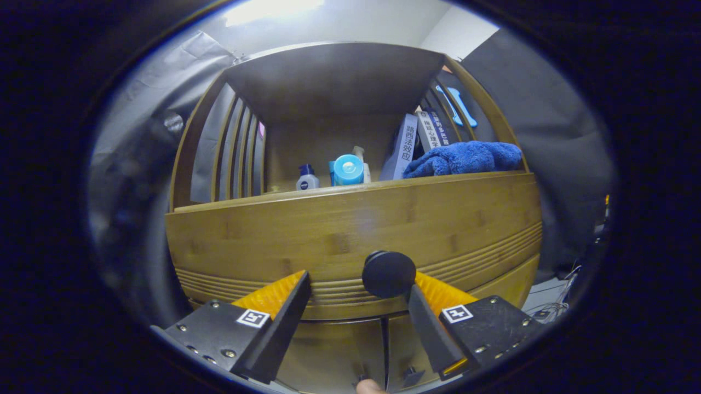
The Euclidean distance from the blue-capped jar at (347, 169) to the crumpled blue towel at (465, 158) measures 14.7 cm.
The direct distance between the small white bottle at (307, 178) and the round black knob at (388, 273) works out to 37.4 cm.
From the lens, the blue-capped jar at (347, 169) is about 17.6 cm away.
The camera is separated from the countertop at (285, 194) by 15.9 cm.
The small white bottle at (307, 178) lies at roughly 43.6 cm from the camera.
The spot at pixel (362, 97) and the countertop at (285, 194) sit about 48.9 cm from each other.
